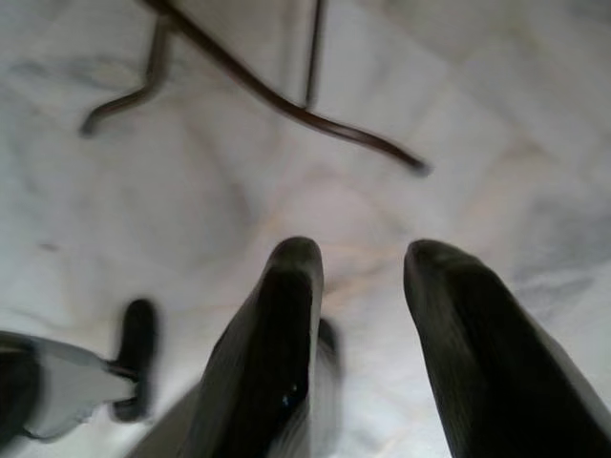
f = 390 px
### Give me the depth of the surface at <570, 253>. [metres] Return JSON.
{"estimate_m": 0.633}

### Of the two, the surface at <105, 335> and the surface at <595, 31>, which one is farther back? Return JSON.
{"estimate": "surface at <595, 31>"}

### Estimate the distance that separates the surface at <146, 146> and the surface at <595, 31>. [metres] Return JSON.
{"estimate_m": 0.967}

